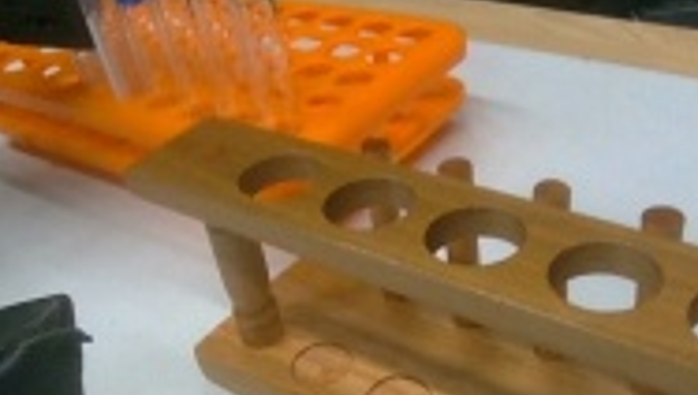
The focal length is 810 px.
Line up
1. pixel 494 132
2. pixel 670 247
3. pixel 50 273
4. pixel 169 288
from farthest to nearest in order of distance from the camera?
pixel 494 132
pixel 50 273
pixel 169 288
pixel 670 247

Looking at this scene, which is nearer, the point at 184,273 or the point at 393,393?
the point at 393,393

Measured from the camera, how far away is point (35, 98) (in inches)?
15.48

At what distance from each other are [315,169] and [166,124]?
138 millimetres

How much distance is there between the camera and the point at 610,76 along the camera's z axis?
0.410 meters

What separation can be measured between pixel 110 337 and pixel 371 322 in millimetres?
106

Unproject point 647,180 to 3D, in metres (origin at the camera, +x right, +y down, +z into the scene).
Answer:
(0.123, -0.007, 0.330)

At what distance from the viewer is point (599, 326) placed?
14.8cm

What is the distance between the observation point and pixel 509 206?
0.606ft

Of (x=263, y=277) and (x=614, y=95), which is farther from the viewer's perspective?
(x=614, y=95)

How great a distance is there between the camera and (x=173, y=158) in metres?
0.232

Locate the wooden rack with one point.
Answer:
[576,355]

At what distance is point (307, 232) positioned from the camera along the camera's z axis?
0.627 ft

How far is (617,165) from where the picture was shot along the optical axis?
1.124 ft

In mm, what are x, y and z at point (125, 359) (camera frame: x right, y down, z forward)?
(-81, 59, 294)

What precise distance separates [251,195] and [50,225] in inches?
7.63

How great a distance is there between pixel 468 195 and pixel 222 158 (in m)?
0.073

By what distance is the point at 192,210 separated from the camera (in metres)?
0.218
